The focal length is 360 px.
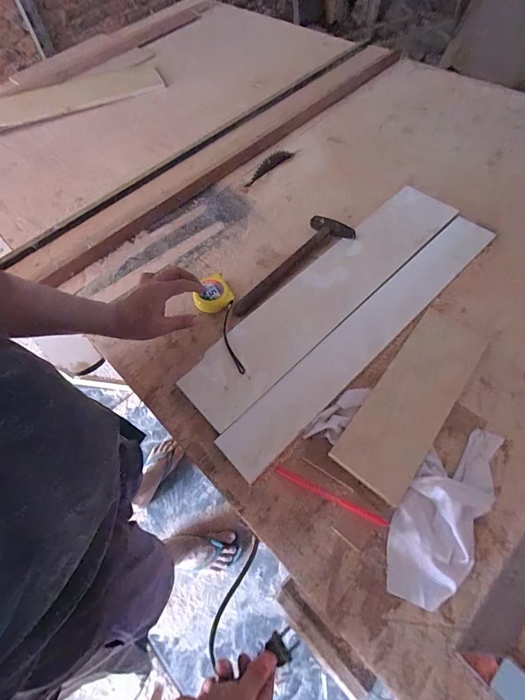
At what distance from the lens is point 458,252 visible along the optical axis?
0.693 meters

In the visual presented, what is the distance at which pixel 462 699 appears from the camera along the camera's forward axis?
0.438 m

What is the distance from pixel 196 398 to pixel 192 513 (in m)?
0.840

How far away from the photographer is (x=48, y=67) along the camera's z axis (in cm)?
110.1

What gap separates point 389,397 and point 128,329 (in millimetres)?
403

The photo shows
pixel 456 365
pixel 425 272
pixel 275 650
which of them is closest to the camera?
pixel 275 650

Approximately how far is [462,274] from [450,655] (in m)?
0.545

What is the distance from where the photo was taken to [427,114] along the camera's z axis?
932 mm

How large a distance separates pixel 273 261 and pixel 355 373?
0.903 feet

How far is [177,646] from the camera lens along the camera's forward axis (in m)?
1.097

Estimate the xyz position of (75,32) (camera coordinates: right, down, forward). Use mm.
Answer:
(-1055, -1797, 1797)

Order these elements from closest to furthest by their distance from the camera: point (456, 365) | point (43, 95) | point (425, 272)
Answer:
1. point (456, 365)
2. point (425, 272)
3. point (43, 95)

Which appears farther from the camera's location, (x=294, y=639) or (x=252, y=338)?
(x=294, y=639)

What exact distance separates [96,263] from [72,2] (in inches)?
83.75

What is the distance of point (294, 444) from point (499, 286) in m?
0.467

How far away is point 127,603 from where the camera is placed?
0.508 m

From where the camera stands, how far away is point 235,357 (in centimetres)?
59.7

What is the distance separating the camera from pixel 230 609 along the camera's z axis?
3.746ft

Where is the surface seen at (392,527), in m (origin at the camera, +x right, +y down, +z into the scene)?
(0.159, 0.217, 0.492)

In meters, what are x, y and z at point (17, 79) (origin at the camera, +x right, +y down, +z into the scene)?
(-0.840, -0.931, 1.090)

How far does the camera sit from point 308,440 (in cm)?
54.2

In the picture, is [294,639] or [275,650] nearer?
[275,650]

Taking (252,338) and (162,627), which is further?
(162,627)
